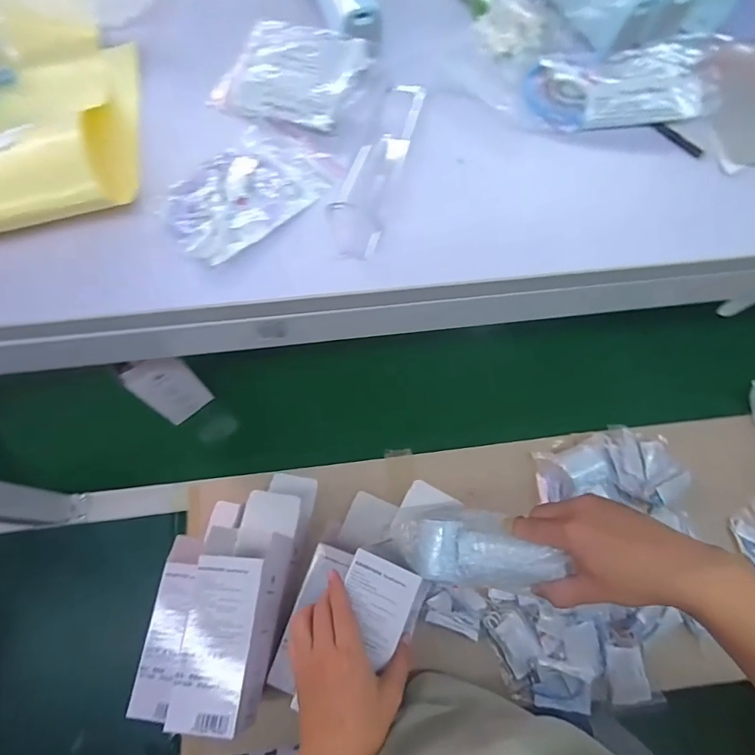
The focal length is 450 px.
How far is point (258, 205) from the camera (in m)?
0.260
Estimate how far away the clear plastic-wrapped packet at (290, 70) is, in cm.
29.0
